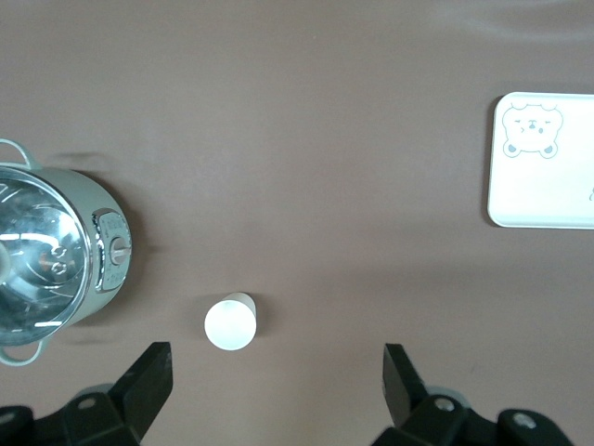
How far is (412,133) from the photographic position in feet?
1.956

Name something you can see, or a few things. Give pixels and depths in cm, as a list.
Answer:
- cup (229, 321): 52.6 cm

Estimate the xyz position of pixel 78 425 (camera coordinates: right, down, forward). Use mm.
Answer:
(-60, 54, 97)

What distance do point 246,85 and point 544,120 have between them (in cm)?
49.8

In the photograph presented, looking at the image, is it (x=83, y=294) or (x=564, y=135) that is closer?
(x=83, y=294)

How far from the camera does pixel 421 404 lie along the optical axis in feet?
0.361

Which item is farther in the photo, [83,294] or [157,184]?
[157,184]

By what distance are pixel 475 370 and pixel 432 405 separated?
24.65 inches

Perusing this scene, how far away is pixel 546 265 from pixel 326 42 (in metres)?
0.533

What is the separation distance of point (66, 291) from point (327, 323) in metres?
0.406

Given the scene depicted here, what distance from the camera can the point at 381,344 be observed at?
2.057 ft

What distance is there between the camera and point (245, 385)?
2.069ft

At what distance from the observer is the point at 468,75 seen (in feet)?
1.934

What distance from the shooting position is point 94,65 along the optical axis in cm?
57.9

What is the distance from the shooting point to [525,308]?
62.5cm

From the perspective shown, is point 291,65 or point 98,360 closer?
point 291,65

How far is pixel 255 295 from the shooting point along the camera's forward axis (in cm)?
61.7

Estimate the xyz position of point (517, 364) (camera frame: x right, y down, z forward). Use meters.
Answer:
(0.387, 0.244, 0.634)
